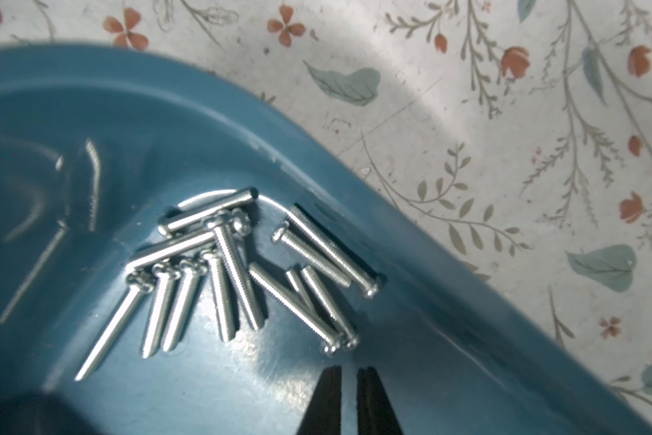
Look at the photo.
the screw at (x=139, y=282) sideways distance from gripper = 0.075 m left.
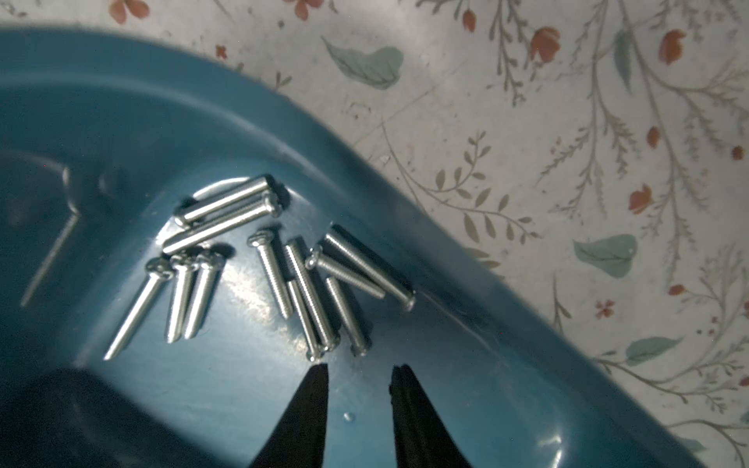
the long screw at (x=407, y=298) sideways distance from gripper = 0.017 m right.
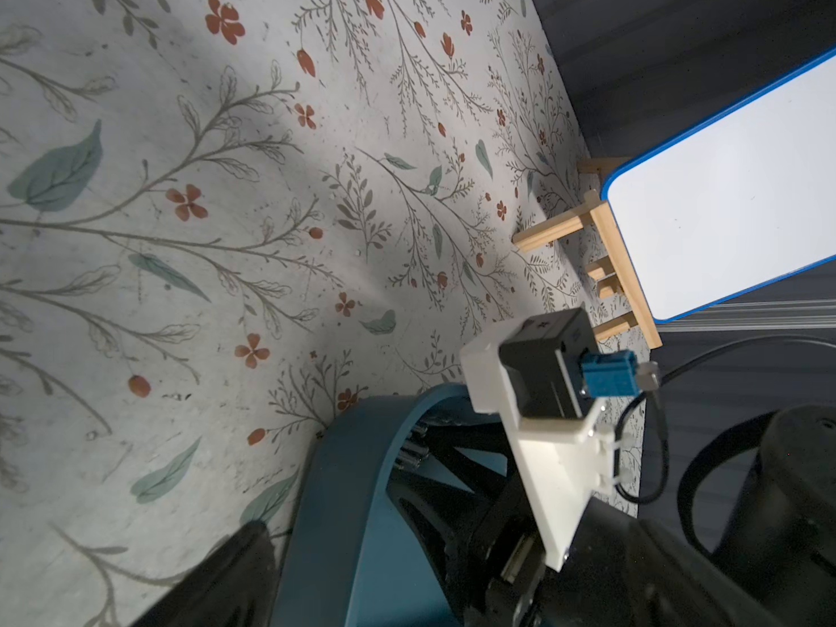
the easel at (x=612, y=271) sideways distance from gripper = 0.163 m right.
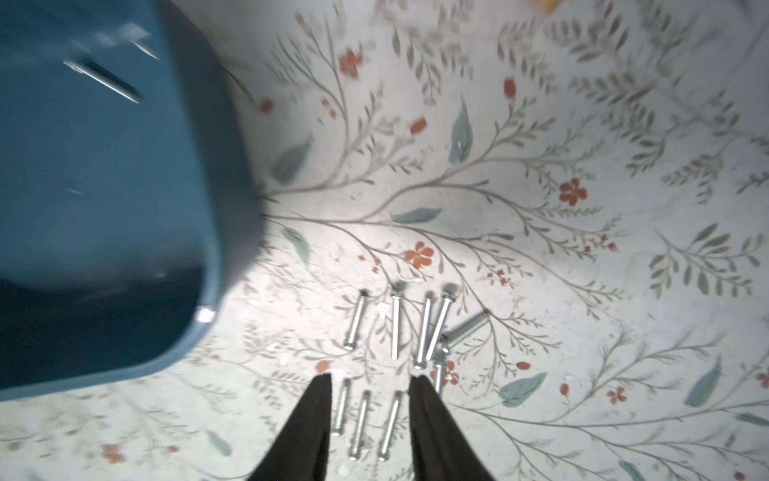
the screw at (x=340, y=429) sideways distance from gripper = 0.024 m left.
